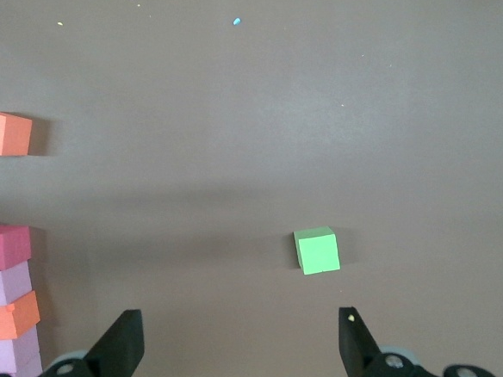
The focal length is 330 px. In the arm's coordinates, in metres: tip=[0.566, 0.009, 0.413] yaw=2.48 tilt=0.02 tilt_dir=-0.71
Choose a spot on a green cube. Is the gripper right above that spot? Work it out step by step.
Green cube: at (318, 250)
Where the gripper would land: (260, 198)
Gap right in the picture ≈ 0.094 m
Gap up in the picture ≈ -0.078 m
Picture right, in the arm's axes = (cos(yaw), sin(yaw)) = (cos(2.48), sin(2.48)) = (-0.789, 0.614)
Picture up, in the arm's axes = (-sin(yaw), cos(yaw)) = (-0.614, -0.789)
Move = gap right × picture right + gap up × picture up = 0.094 × (-0.789, 0.614) + (-0.078) × (-0.614, -0.789) = (-0.026, 0.119) m
Target = tip + move = (0.566, 0.009) + (-0.026, 0.119) = (0.540, 0.128) m
Distance to move = √((-0.026)² + 0.119²) = 0.122 m
Lined up (within 0.02 m)? 0.122 ≥ 0.02, so no
